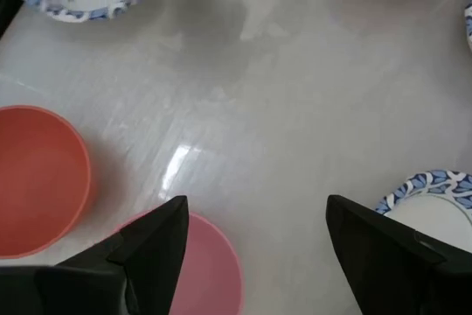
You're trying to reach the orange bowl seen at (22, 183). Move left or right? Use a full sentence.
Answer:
For alignment with the orange bowl, the direction of travel is left.
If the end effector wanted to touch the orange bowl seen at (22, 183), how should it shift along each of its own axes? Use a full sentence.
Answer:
The fingertips will meet the orange bowl seen at (22, 183) after a gripper-frame move of 25.9 centimeters to the left, 8.3 centimeters down and 20.5 centimeters forward.
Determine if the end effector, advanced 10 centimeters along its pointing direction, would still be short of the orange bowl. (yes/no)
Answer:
Yes
